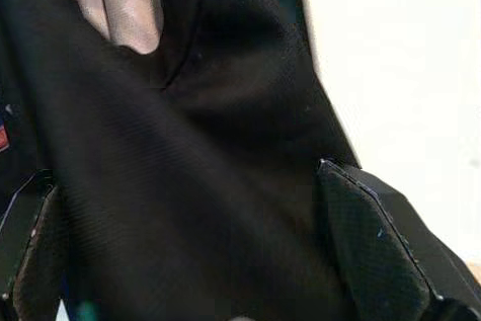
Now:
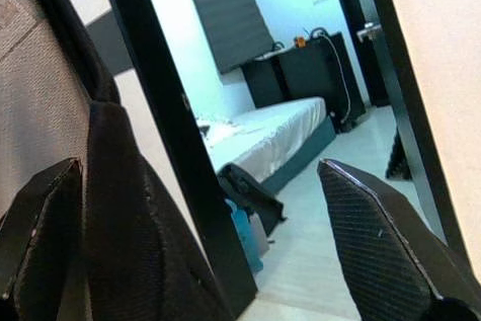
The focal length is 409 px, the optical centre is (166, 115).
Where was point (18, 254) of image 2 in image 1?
on the gripper
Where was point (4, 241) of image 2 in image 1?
on the gripper
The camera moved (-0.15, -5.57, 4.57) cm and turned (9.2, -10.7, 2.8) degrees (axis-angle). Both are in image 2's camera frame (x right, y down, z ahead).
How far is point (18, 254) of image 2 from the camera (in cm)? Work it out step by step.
Same point in image 1: it moves with the camera, so can't triangulate
Depth by eye: about 7.2 cm
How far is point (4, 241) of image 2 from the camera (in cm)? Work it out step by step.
Same point in image 1: it moves with the camera, so can't triangulate
Depth by eye: about 7.4 cm
